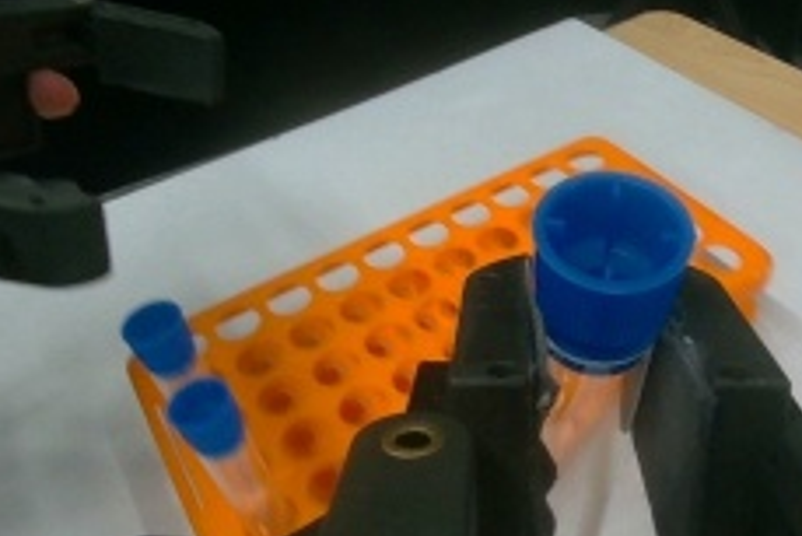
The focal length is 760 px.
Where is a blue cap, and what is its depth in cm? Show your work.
Pixel: (611, 222)
Endpoints: (614, 173), (614, 369)
Size in pixels = 369 - 173 = 196 px
Actual size ≈ 2.1 cm
Depth = focal length × actual size / size in pixels = 760 × 2.1 / 196 = 8.1 cm
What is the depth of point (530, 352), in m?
0.079
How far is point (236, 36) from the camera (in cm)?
111.9
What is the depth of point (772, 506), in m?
0.074
